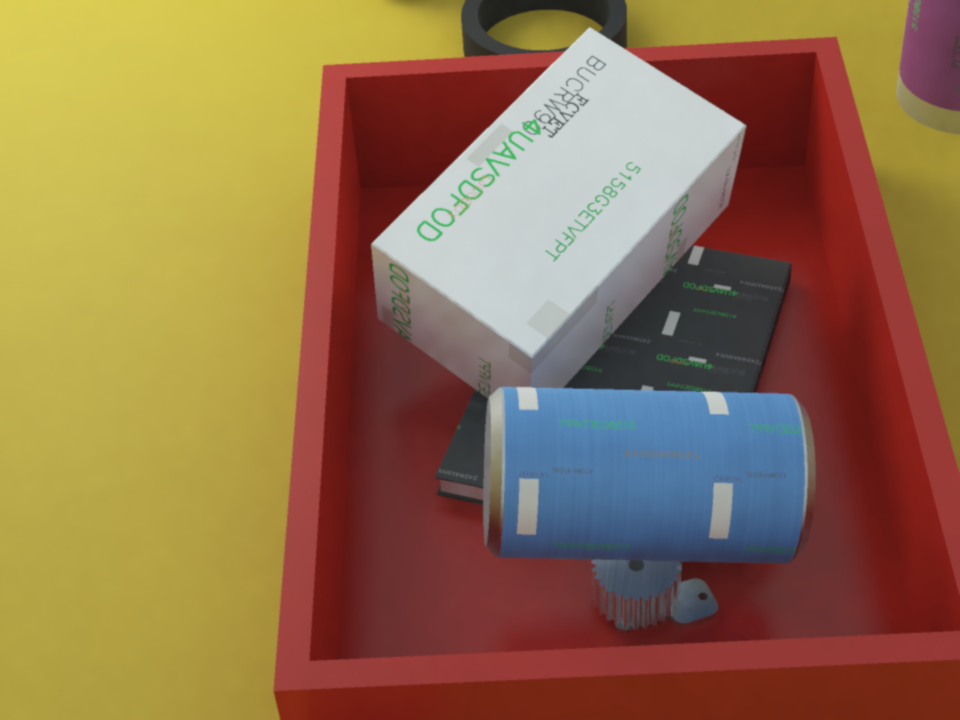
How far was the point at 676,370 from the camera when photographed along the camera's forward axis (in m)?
0.811

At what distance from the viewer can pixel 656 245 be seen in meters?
0.788

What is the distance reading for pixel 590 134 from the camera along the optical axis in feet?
2.590

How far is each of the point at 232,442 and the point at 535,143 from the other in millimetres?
196

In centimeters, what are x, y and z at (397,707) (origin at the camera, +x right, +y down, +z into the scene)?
(-3.0, 12.5, 63.4)

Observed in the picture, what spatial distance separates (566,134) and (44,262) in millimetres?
296

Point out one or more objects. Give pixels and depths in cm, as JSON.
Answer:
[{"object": "box", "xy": [556, 220], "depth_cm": 76.7}]

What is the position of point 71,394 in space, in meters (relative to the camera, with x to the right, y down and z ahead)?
(-0.195, 0.016, 0.843)

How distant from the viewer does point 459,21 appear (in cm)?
104.9

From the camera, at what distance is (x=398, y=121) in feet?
2.973

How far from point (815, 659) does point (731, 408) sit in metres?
0.102

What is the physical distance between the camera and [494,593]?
0.741 meters

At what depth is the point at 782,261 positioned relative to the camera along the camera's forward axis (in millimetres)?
860

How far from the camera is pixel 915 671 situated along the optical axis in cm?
62.3

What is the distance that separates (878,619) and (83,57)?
586mm

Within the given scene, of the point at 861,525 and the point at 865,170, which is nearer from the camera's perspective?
the point at 861,525

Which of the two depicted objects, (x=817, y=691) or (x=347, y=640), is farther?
(x=347, y=640)

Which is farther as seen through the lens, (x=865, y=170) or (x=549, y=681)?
(x=865, y=170)
